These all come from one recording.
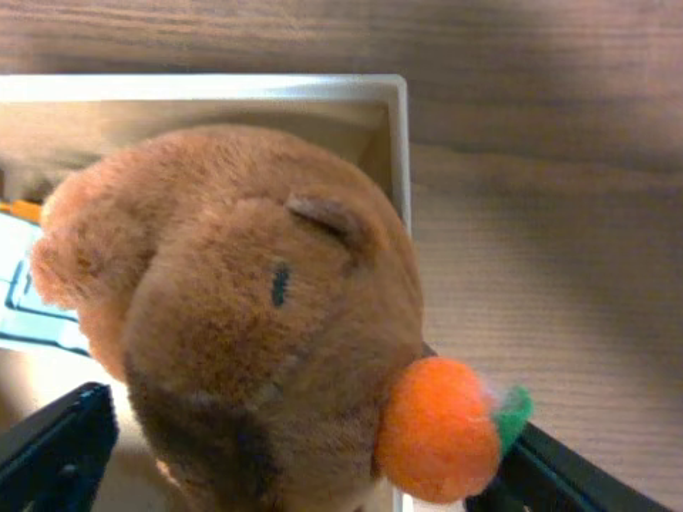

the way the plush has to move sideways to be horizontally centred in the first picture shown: right.
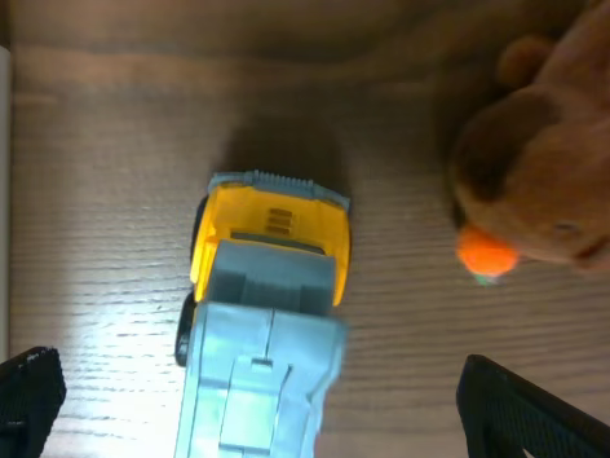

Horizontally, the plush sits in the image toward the right.
